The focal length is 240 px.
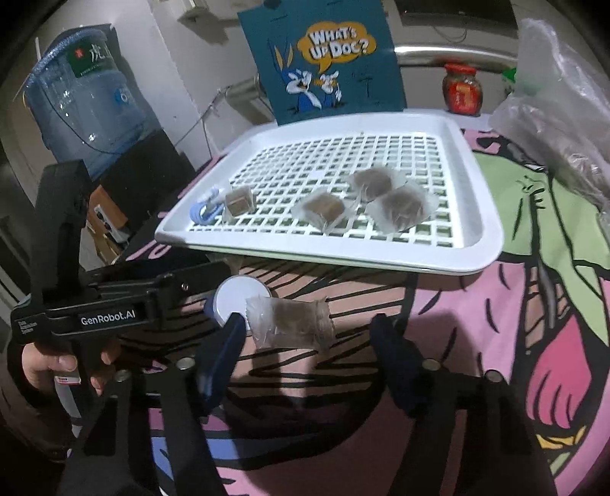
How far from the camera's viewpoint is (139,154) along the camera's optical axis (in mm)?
390

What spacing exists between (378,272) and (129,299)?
0.498ft

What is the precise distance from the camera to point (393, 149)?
237 millimetres

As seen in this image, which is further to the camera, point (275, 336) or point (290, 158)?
point (290, 158)

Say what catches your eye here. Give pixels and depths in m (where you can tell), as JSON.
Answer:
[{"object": "blue clip", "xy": [204, 207], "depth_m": 0.241}, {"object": "white grid tray", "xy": [480, 229], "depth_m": 0.111}, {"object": "blue-and-white round clip", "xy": [238, 301], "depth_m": 0.140}, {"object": "water bottle", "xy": [84, 99]}]

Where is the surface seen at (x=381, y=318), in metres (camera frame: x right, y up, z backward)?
(0.036, -0.030, -0.106)

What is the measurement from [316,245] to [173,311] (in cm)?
15.0

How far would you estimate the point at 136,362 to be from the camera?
15.6cm

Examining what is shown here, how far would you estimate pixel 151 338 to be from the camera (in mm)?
172

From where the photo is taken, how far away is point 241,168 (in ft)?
1.070

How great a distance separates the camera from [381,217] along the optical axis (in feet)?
0.502

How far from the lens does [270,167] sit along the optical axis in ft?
0.981

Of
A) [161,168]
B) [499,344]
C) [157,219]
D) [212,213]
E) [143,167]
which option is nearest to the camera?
[499,344]

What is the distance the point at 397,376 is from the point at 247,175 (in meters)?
0.300

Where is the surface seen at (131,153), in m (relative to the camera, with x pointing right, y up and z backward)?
(-0.385, 0.225, -0.370)

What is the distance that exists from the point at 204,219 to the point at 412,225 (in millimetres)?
204

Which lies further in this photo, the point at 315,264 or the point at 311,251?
the point at 315,264

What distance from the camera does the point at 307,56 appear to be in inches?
12.36
